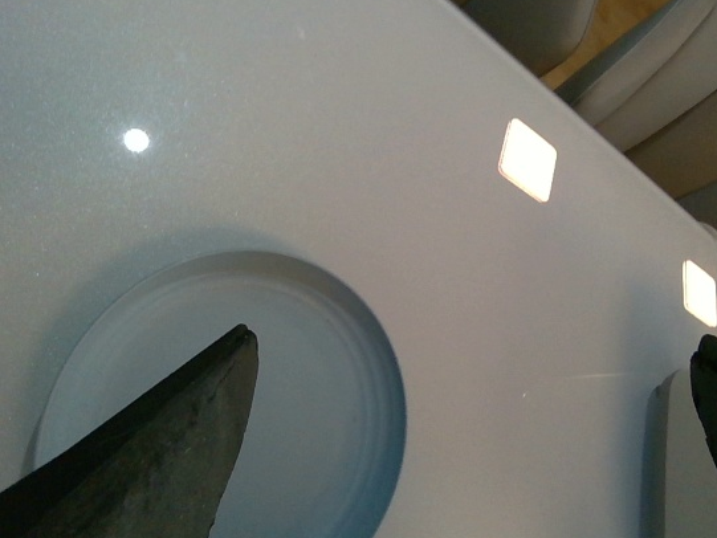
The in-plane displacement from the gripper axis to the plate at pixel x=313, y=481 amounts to 8 cm to the left and 23 cm down.
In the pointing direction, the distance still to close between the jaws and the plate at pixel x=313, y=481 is 13 cm.
